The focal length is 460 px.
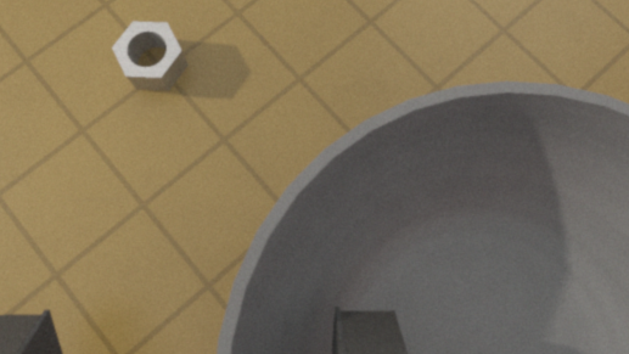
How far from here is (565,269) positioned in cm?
14.0

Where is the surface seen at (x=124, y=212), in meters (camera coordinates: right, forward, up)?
(-0.060, 0.143, -0.011)

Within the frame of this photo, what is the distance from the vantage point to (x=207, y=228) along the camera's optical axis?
0.143m

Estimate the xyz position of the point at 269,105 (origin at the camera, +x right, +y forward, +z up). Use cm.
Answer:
(-1.5, 15.3, 2.4)

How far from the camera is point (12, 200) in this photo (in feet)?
0.468

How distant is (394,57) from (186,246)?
0.094m

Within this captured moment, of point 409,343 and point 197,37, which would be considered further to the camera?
point 197,37

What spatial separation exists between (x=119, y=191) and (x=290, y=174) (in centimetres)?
5.5

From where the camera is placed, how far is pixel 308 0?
16.3 cm

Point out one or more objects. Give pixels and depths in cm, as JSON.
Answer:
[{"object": "bowl", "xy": [478, 251], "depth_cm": 14.1}, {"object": "nut", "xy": [145, 41], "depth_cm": 15.2}]

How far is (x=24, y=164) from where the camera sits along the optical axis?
14.5cm

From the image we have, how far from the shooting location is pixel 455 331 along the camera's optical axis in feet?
0.444

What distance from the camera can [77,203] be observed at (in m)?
0.143

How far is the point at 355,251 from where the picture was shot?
0.132m

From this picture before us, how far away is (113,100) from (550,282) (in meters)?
0.149

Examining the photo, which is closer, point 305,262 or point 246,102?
point 305,262

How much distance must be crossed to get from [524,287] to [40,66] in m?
0.172
